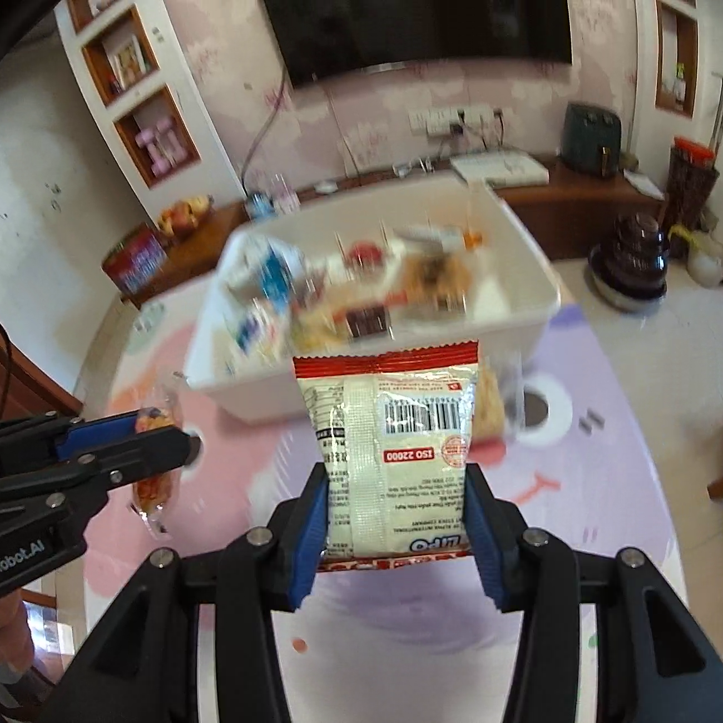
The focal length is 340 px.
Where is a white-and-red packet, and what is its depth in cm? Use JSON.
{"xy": [395, 445], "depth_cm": 11.6}
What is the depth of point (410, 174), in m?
1.136
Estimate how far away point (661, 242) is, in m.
0.848
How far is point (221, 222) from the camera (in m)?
1.022
